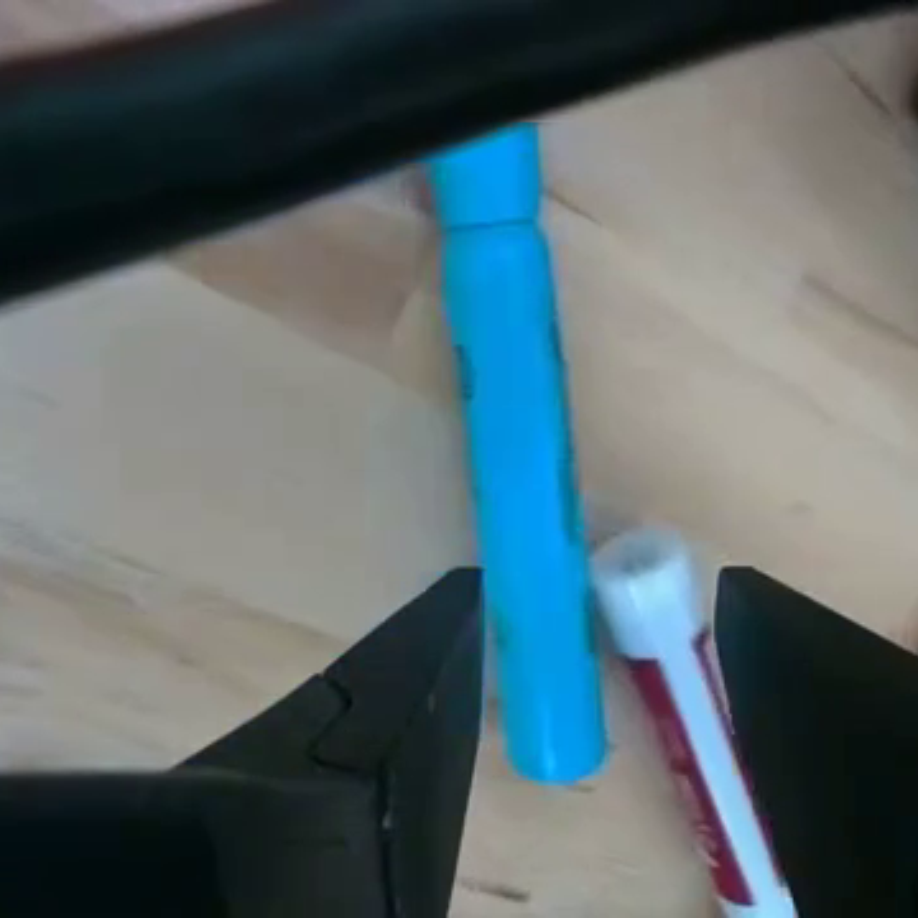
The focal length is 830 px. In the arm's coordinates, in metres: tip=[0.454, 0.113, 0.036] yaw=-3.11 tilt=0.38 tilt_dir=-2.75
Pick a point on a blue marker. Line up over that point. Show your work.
Blue marker: pixel (485, 174)
Going straight down, the gripper lands at: (543, 555)
Gap right in the picture ≈ -0.008 m
Gap up in the picture ≈ 0.057 m
Picture right, in the arm's axes = (cos(yaw), sin(yaw)) = (cos(-3.11), sin(-3.11)) = (-1.000, -0.032)
Picture up, in the arm's axes = (-sin(yaw), cos(yaw)) = (0.032, -1.000)
Move = gap right × picture right + gap up × picture up = -0.008 × (-1.000, -0.032) + 0.057 × (0.032, -1.000) = (0.010, -0.057) m
New position = tip + move = (0.454, 0.113) + (0.010, -0.057) = (0.464, 0.056) m
Distance to move = √(0.010² + (-0.057)²) = 0.058 m
Lined up to begin with (within 0.02 m)? 0.058 ≥ 0.02, so no
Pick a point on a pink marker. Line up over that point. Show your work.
Pink marker: pixel (643, 562)
Going straight down, the gripper lands at: (543, 555)
Gap right in the picture ≈ 0.021 m
Gap up in the picture ≈ -0.006 m
Picture right, in the arm's axes = (cos(yaw), sin(yaw)) = (cos(-3.11), sin(-3.11)) = (-1.000, -0.032)
Picture up, in the arm's axes = (-sin(yaw), cos(yaw)) = (0.032, -1.000)
Move = gap right × picture right + gap up × picture up = 0.021 × (-1.000, -0.032) + (-0.006) × (0.032, -1.000) = (-0.021, 0.005) m
New position = tip + move = (0.454, 0.113) + (-0.021, 0.005) = (0.433, 0.118) m
Distance to move = √((-0.021)² + 0.005²) = 0.022 m
Lined up to begin with (within 0.02 m)? 0.022 ≥ 0.02, so no
